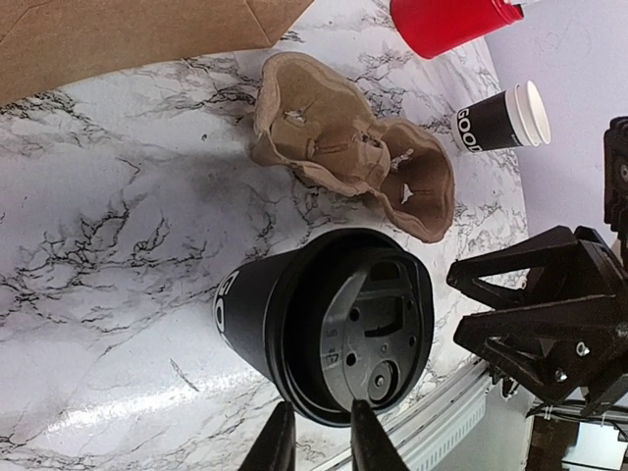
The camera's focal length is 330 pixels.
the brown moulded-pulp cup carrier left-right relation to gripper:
right
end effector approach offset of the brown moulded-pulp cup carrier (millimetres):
188
